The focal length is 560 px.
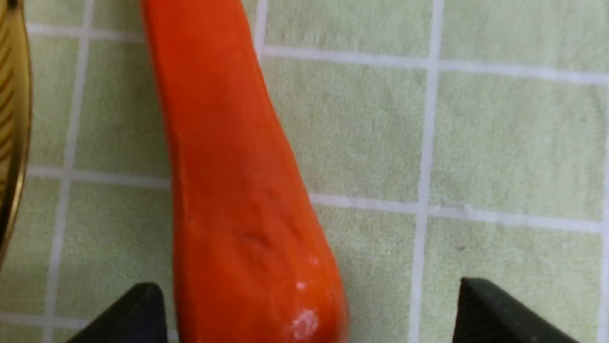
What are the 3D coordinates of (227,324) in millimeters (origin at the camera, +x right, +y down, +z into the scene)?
(-15, 30, 110)

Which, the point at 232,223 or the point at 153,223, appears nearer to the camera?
the point at 232,223

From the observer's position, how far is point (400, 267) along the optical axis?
0.15 metres

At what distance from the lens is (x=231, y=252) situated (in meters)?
0.11

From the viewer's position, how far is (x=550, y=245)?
14.9 cm

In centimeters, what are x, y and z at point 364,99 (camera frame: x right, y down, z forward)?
(1.6, -2.0, 15.3)

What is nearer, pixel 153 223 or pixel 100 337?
pixel 100 337

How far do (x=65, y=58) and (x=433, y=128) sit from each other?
0.10 m

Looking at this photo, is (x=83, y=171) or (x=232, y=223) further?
(x=83, y=171)

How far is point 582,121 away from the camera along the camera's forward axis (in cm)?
15.3

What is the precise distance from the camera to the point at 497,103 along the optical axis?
6.04 inches

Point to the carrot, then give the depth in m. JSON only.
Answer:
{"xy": [230, 190], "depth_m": 0.116}

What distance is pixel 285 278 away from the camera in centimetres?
11.2

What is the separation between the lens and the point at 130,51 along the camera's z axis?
0.16 metres

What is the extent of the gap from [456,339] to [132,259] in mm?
85

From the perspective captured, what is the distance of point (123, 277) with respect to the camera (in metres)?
0.15

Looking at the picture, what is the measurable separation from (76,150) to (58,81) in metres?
0.02

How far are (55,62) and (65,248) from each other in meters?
0.05
